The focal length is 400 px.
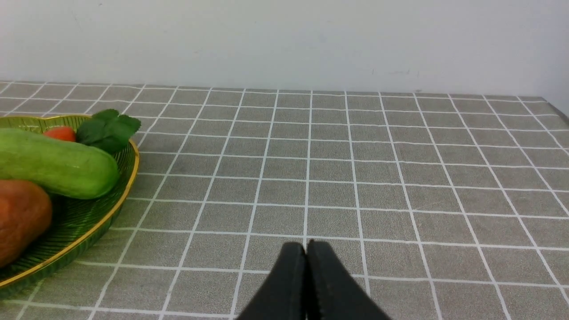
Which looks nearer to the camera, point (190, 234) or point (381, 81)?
point (190, 234)

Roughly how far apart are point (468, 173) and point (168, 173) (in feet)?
1.006

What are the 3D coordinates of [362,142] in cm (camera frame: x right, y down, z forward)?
(8.0, -2.9, 46.6)

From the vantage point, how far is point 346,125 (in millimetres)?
499

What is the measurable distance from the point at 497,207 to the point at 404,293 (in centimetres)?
14.5

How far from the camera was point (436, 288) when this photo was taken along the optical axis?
0.962ft

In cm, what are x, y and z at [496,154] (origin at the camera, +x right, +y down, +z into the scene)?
(22.3, -1.4, 44.5)

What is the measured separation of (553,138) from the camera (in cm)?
48.0

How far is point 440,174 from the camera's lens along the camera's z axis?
412mm

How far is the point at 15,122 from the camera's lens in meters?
0.442

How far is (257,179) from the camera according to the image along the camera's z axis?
1.319 ft

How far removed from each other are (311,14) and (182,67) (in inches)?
7.78

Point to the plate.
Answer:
[79,231]

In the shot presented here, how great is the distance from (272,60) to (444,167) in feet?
0.910

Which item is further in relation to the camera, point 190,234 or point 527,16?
point 527,16

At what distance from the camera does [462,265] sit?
0.312 metres

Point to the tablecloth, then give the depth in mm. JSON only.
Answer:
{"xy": [356, 177], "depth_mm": 407}

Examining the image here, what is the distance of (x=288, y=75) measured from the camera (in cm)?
57.6

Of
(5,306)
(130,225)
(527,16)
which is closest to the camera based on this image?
(5,306)
